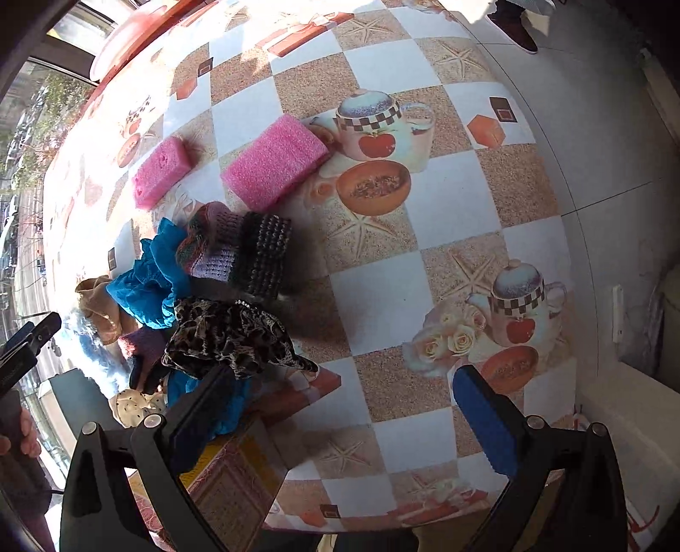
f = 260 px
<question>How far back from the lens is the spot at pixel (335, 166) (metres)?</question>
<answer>0.214 m.</answer>
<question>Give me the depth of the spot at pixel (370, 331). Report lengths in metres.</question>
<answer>0.227 m.</answer>
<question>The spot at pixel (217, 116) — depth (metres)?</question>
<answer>0.238 m.</answer>
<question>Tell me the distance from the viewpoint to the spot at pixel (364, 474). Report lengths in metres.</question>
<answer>0.246 m.</answer>
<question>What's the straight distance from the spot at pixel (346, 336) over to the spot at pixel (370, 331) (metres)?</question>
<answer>0.022 m.</answer>
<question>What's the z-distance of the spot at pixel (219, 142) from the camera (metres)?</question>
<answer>0.240 m.</answer>
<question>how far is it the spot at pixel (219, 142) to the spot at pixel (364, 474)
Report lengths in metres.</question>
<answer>0.414 m.</answer>
